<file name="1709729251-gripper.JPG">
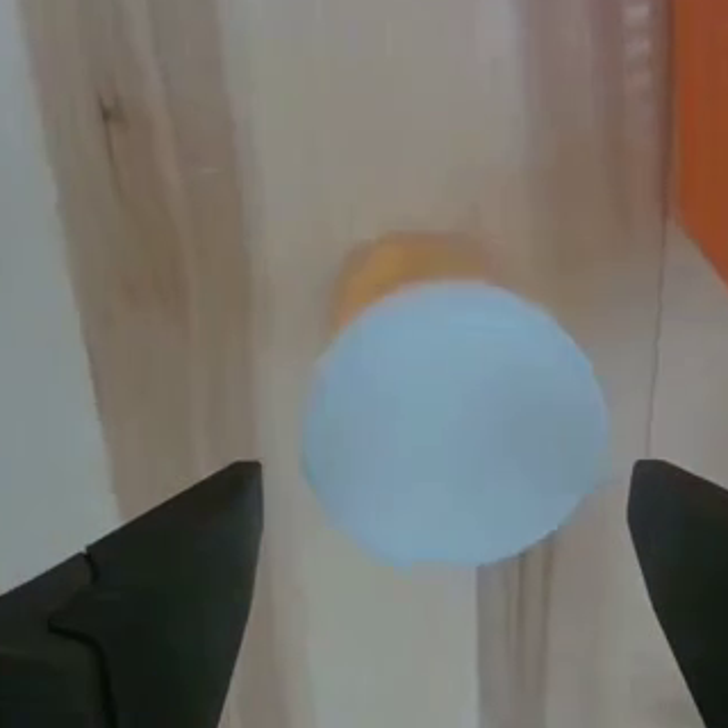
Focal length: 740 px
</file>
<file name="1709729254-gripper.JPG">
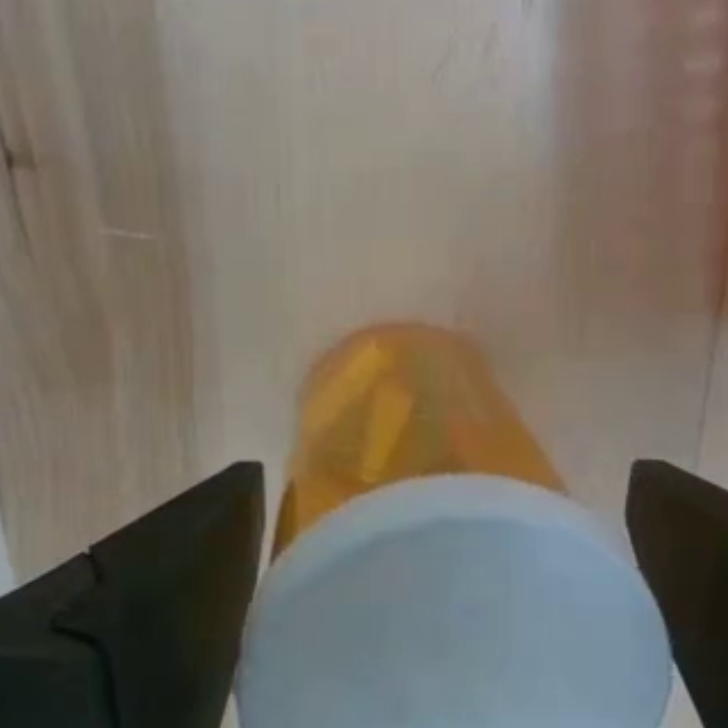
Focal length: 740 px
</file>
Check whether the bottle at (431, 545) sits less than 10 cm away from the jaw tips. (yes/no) Yes
